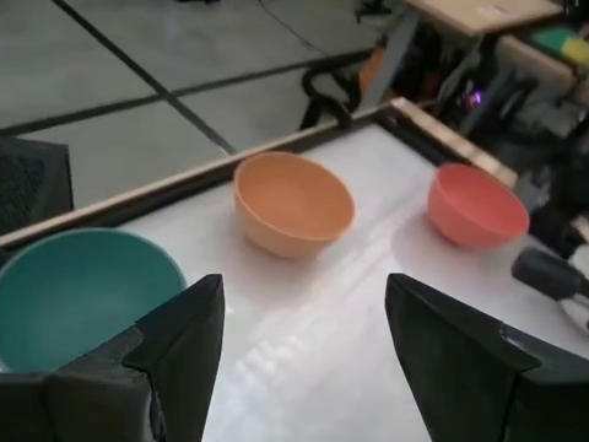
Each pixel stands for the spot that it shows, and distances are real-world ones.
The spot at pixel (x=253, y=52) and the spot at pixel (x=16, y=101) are 177.9cm apart.
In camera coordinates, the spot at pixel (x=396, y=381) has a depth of 43.1cm.
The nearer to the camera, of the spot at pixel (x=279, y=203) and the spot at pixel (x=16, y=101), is the spot at pixel (x=279, y=203).
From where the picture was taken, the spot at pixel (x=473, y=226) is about 57.8cm away.
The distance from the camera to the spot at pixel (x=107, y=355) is 6.2cm.
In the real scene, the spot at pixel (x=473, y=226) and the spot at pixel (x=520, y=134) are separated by 265.8cm, point to point.
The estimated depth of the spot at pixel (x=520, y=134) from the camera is 281.9cm.
